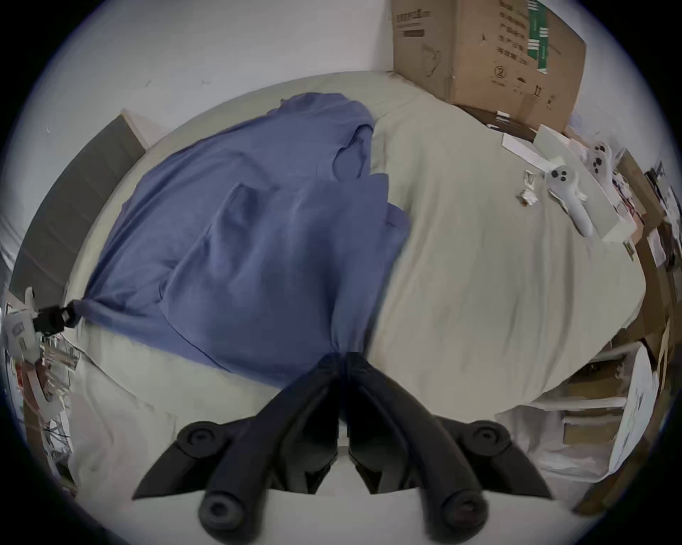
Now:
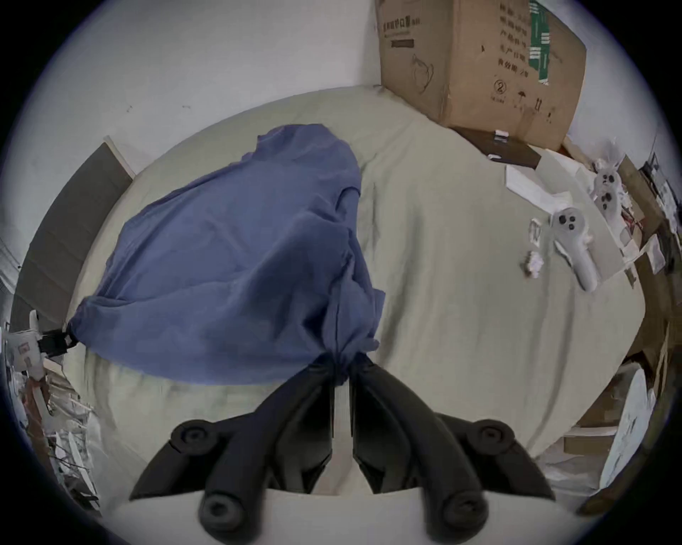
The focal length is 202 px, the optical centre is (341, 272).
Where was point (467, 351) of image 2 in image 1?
[473, 243]
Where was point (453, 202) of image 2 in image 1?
[453, 147]
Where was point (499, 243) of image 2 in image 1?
[495, 178]
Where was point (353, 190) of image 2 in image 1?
[367, 127]
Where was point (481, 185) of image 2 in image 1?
[479, 141]
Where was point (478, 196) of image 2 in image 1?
[476, 147]
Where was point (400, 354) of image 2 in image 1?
[411, 237]
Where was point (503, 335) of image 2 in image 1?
[505, 239]
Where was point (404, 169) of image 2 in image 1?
[410, 124]
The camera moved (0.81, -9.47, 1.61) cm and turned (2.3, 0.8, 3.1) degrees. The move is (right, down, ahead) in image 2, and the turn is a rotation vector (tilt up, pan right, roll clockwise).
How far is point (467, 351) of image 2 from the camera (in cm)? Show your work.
Match in image 1: (473, 243)
Lens distortion: too large to triangulate
Depth by eye ≈ 14.5 cm
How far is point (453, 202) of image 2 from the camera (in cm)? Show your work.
Match in image 1: (453, 147)
Lens distortion: too large to triangulate
Depth by eye ≈ 22.8 cm
